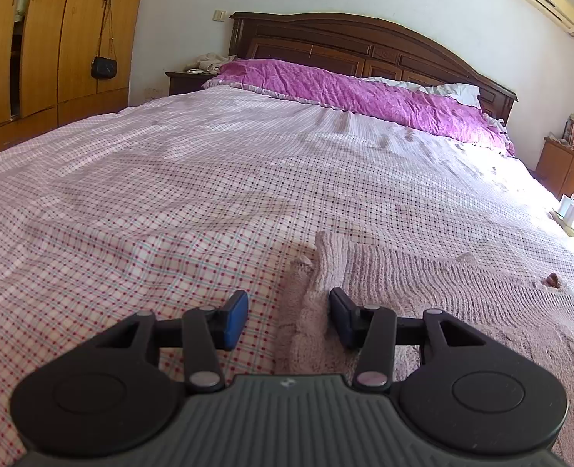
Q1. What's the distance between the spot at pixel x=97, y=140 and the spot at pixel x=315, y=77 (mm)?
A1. Roughly 1126 millimetres.

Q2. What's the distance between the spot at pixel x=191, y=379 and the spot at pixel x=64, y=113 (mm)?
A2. Roughly 2193 millimetres.

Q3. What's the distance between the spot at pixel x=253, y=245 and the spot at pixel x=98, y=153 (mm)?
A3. Roughly 297 millimetres.

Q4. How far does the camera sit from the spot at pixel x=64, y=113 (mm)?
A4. 1395 millimetres, roughly.

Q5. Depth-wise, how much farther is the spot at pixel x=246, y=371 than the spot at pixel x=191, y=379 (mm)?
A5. 59 millimetres.

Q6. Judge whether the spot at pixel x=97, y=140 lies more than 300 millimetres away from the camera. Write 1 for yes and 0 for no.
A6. 1

